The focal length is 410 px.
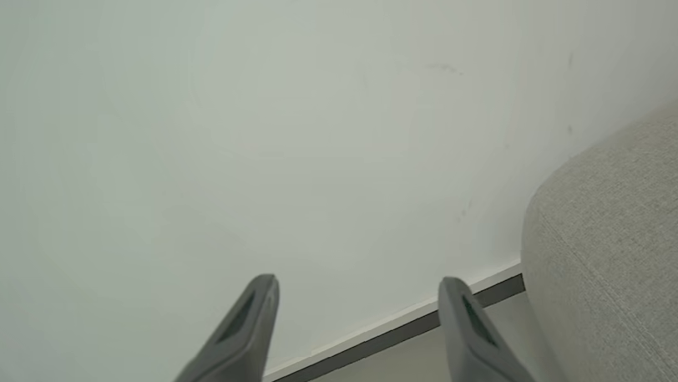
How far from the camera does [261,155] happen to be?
0.666 m

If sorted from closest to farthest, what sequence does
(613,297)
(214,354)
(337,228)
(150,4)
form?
(214,354), (613,297), (150,4), (337,228)

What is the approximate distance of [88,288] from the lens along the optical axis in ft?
2.567

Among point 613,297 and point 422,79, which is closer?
point 613,297

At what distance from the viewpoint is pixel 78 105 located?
653 millimetres

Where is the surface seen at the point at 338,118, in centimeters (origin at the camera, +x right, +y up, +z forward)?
(-0.1, 10.6, 63.7)

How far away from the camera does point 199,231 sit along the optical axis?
723 mm

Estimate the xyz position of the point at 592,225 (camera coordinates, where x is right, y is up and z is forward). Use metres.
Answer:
(0.205, -0.026, 0.317)

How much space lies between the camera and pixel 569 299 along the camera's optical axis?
0.311 m

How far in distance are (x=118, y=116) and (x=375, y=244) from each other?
44.8 cm

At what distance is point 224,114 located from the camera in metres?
0.646

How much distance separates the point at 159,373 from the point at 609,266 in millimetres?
902

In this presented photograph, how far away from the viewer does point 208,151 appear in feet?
2.191

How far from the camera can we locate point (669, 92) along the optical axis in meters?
0.588

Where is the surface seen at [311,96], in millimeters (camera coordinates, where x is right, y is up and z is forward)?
(-40, 134, 629)

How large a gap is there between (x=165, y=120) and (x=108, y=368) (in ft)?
1.926

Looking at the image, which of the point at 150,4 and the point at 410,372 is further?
the point at 410,372

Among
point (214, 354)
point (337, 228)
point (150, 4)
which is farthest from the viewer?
point (337, 228)

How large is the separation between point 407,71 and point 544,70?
0.642ft

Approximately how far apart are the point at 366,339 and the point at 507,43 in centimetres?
56.4

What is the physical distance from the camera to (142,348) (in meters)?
0.837

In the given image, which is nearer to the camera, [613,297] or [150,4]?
[613,297]

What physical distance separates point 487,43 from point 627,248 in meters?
0.394
